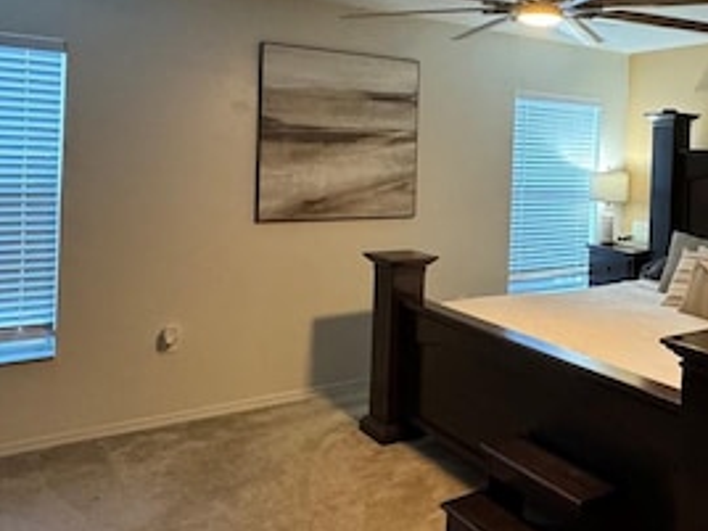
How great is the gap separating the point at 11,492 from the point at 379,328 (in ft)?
5.52

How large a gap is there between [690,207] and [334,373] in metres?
2.60

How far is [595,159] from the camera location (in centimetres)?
552

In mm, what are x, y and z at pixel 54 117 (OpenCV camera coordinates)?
(-1403, -753, 3848)

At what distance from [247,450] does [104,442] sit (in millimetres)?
716

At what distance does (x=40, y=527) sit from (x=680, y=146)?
407 cm

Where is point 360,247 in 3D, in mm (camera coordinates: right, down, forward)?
(80, -139, 4663)

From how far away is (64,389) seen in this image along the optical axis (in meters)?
4.05

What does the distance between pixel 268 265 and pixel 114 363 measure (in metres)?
0.90

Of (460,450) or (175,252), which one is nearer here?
(460,450)

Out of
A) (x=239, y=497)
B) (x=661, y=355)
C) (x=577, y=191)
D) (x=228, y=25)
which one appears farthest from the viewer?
(x=577, y=191)

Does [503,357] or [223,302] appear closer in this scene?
[503,357]

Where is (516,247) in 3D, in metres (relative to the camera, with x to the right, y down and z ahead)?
(1.23, -0.15, 5.29)

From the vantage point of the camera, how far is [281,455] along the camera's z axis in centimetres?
382

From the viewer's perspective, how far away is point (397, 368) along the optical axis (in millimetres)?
3923

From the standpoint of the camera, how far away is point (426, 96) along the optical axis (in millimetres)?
4674

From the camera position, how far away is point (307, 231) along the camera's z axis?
450 cm

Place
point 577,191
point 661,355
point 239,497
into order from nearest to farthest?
point 661,355 → point 239,497 → point 577,191

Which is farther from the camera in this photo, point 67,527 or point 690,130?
point 690,130

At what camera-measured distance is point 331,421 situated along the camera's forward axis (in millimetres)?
4234

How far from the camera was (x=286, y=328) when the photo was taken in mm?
4518

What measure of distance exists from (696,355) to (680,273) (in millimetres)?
2056

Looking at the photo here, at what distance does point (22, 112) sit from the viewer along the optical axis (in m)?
3.80
